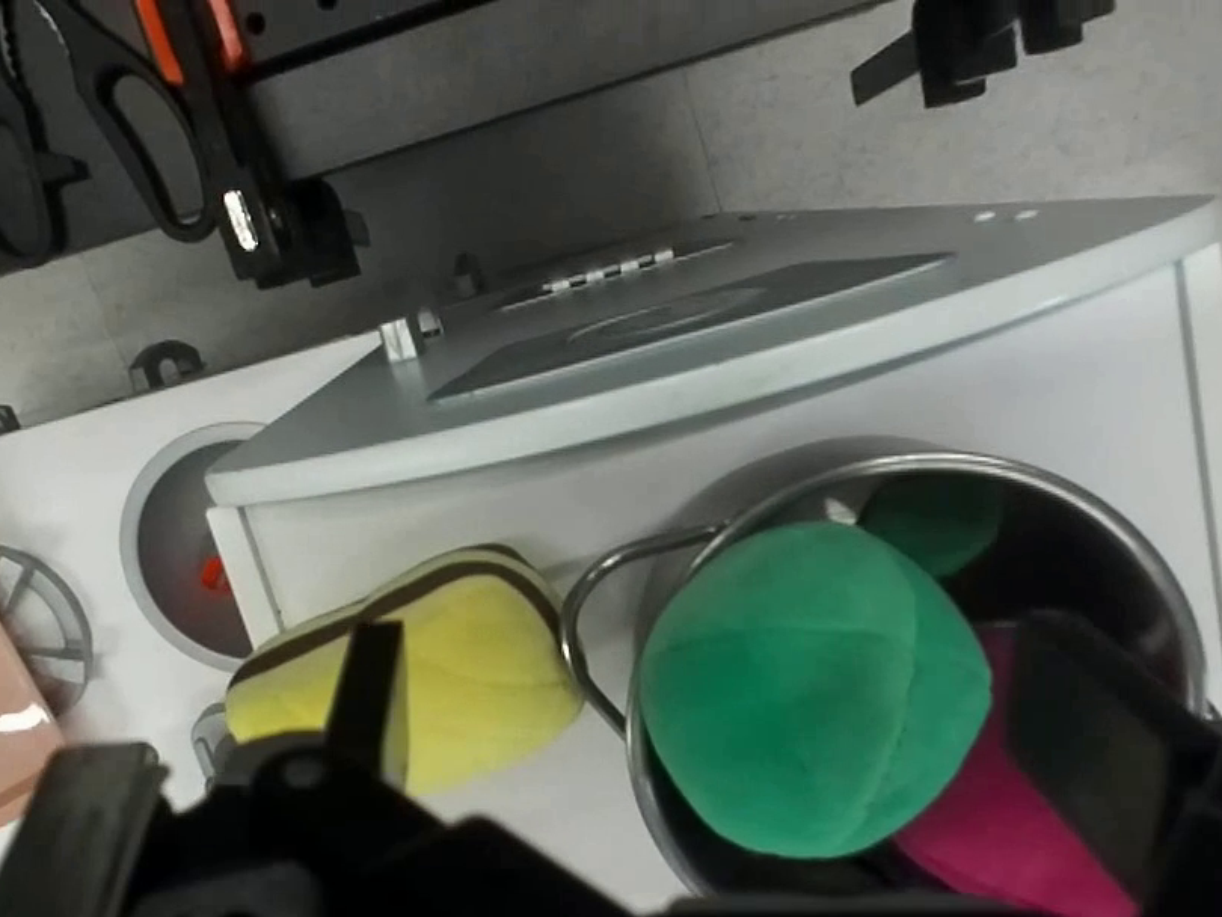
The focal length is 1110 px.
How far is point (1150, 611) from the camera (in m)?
0.230
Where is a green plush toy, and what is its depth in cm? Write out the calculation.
Location: (813, 688)
Edge pixels: (679, 790), (943, 591)
Apparent size = sqrt((943 - 679)^2 + (790 - 591)^2) = 331 px
Real size ≈ 6.1 cm
Depth = focal length * real size / apparent size = 1110 * 6.1 / 331 = 20.5 cm
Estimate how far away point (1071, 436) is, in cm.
27.0
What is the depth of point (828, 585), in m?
0.201
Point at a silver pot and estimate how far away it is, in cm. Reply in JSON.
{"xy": [973, 460], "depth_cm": 22.1}
